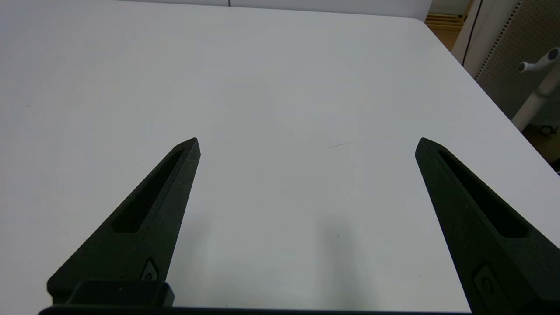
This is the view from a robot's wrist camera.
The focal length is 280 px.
the surface at (249, 36) camera depth: 45.5 cm
the surface at (120, 78) camera depth: 34.8 cm
the surface at (39, 136) camera depth: 27.2 cm
the surface at (470, 164) camera depth: 28.1 cm
the surface at (71, 111) camera depth: 29.9 cm
the surface at (246, 55) camera depth: 41.0 cm
line length the surface at (120, 78) to the surface at (71, 111): 7.4 cm
